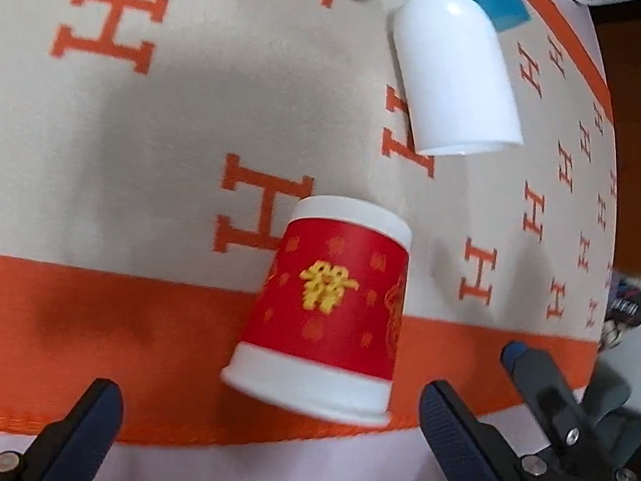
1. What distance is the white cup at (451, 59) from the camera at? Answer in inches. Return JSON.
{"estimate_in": 6.0}
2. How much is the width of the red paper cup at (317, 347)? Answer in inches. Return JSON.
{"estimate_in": 2.1}
